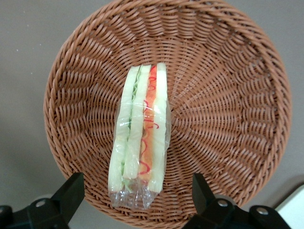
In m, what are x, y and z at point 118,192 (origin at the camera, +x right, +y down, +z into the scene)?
(-0.030, 0.066, 0.159)

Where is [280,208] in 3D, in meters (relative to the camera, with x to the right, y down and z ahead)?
(0.201, 0.144, 0.290)

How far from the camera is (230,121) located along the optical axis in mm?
254

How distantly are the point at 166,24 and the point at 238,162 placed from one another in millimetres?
202

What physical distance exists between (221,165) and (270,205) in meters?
0.116

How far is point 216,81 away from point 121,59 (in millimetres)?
131

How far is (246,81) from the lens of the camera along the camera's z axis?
0.234 m

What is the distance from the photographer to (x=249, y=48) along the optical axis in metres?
0.201

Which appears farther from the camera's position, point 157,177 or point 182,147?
point 182,147

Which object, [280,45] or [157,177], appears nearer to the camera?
[157,177]

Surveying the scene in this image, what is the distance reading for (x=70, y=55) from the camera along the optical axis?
208mm

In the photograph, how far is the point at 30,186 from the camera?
0.309 m

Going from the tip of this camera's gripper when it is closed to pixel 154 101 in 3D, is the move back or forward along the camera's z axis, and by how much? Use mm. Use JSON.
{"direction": "forward", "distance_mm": 23}

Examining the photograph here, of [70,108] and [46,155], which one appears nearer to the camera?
[70,108]

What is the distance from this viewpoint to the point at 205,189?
121mm

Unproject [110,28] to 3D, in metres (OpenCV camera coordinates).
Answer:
(-0.050, -0.102, 0.213)

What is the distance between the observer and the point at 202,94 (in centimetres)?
24.8

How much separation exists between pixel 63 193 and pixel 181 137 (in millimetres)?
180

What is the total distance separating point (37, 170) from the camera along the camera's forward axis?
11.91 inches

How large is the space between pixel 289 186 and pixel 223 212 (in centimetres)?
26.4

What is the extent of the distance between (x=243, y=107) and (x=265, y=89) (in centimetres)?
4.0

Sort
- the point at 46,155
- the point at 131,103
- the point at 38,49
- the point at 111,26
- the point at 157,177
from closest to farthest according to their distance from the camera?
the point at 157,177, the point at 131,103, the point at 111,26, the point at 38,49, the point at 46,155

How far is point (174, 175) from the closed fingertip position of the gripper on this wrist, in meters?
0.127

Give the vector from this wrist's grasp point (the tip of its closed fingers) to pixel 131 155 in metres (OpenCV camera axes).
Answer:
(-0.007, -0.018, 0.001)

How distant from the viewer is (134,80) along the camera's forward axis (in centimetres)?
20.6

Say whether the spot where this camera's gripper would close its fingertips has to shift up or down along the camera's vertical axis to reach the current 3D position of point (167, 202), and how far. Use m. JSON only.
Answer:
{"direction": "down", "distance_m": 0.072}

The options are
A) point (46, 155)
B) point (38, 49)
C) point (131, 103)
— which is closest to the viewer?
point (131, 103)
